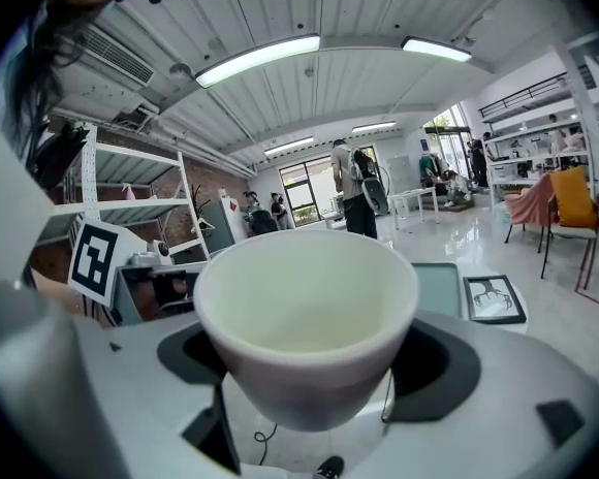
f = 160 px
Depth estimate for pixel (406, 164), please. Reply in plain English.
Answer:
The distance from the camera to pixel (406, 164) is 419.3 centimeters.
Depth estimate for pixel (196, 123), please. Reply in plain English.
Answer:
The distance from the camera to pixel (196, 123) is 195.3 centimeters.
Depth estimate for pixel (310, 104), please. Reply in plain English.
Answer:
The distance from the camera to pixel (310, 104) is 237.4 centimeters.
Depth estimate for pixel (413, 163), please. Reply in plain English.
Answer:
The distance from the camera to pixel (413, 163) is 417.9 centimeters.
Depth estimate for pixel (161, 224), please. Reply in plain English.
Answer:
The distance from the camera to pixel (161, 224) is 155.5 centimeters.
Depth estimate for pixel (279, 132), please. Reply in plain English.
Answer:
The distance from the camera to pixel (279, 132) is 296.0 centimeters.
